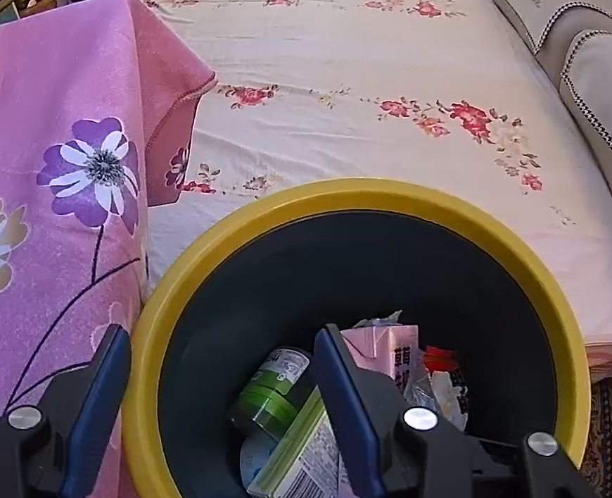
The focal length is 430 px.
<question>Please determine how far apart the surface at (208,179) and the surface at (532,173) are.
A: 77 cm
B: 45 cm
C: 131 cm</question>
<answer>A</answer>
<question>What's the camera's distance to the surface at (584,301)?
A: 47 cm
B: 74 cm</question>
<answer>B</answer>
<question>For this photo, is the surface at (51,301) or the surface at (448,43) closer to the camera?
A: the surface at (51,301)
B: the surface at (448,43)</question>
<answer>A</answer>
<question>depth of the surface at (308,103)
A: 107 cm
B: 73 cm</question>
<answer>A</answer>
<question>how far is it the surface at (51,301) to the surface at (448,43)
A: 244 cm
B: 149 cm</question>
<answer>B</answer>
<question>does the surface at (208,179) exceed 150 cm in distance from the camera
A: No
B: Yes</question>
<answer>A</answer>
